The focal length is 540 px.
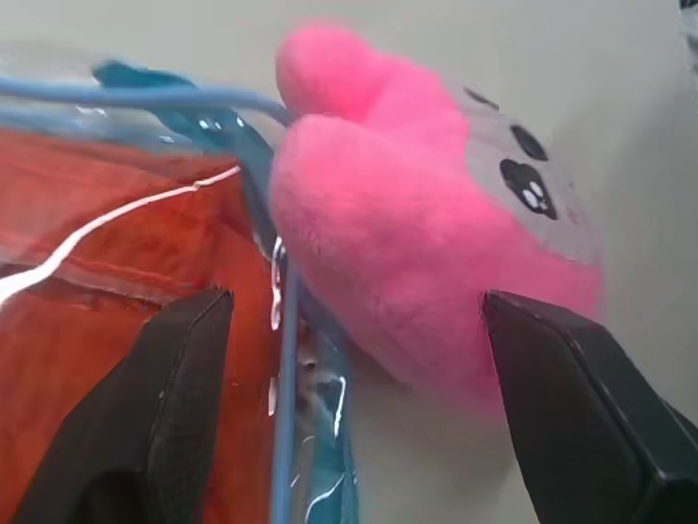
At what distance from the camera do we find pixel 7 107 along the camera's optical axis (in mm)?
152

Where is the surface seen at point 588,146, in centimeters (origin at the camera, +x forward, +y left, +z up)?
(19.6, -8.5, 4.1)

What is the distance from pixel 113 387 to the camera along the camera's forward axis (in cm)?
6.5

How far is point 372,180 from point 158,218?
0.059 metres

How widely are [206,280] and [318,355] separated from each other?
0.104 feet

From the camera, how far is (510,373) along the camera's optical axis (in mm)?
88

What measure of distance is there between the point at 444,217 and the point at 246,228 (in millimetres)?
58

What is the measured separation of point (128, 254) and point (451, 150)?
0.247ft

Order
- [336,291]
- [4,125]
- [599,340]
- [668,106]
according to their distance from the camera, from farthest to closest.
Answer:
[668,106]
[4,125]
[336,291]
[599,340]

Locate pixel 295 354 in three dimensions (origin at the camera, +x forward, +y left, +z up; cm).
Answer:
(12.4, 1.2, -2.1)

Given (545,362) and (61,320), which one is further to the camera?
(61,320)

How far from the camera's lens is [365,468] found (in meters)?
0.119

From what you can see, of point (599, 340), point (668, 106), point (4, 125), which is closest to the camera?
point (599, 340)

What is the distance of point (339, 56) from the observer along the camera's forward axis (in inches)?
4.77

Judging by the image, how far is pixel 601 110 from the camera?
8.10 inches

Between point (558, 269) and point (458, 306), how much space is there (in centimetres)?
2.4

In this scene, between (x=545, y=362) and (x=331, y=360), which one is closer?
(x=545, y=362)

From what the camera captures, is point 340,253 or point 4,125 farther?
point 4,125

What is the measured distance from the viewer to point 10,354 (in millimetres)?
110

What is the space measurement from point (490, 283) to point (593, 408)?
0.124 feet

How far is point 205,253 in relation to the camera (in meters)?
0.127

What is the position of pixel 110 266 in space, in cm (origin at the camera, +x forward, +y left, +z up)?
(12.1, 5.4, -0.1)

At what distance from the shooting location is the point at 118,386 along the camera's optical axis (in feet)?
0.213
